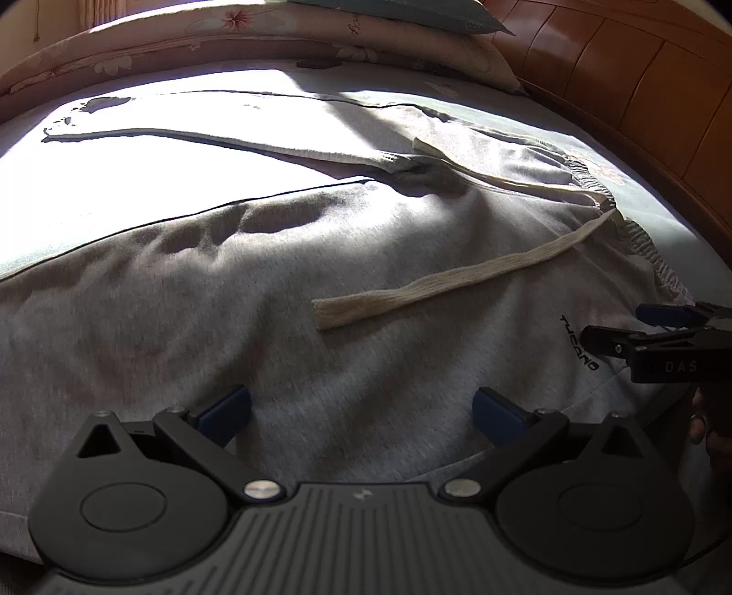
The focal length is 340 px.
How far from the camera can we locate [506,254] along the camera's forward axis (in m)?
0.237

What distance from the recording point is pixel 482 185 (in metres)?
0.295

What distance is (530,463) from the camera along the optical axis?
0.064 meters

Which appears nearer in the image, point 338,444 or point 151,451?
point 151,451

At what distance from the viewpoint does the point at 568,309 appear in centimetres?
21.4

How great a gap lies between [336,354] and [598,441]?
0.124 metres

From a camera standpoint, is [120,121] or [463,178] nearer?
[463,178]

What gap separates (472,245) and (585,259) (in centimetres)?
12.0

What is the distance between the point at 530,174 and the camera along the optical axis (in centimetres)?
35.3

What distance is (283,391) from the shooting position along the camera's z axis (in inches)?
5.88

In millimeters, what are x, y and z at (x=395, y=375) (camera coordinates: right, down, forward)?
(16, 32, 160)

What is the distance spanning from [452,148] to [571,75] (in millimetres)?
907

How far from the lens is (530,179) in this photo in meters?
0.347

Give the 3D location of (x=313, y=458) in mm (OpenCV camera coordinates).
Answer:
(-20, 62, 130)

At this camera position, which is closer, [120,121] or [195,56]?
[120,121]

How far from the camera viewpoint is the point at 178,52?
2.065 feet

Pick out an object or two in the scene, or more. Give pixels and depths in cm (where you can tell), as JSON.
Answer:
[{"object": "cream drawstring", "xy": [457, 279], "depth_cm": 20.4}, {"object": "black lettering", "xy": [578, 341], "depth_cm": 19.7}, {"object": "wooden headboard", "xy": [641, 82]}]

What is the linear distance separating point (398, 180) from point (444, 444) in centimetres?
21.8
